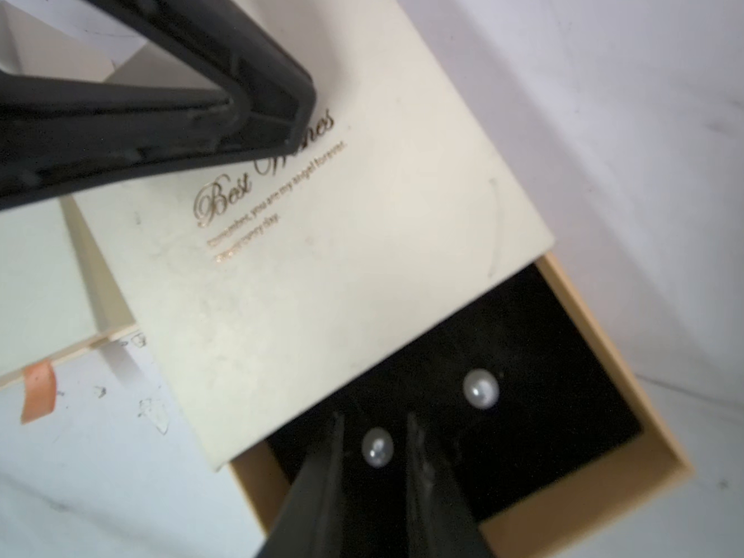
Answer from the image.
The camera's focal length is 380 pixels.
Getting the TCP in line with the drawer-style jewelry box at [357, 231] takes 0.4cm left and 5.0cm up.
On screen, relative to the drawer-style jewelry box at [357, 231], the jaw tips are lower.
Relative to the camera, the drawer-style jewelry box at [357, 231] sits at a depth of 8.5cm.
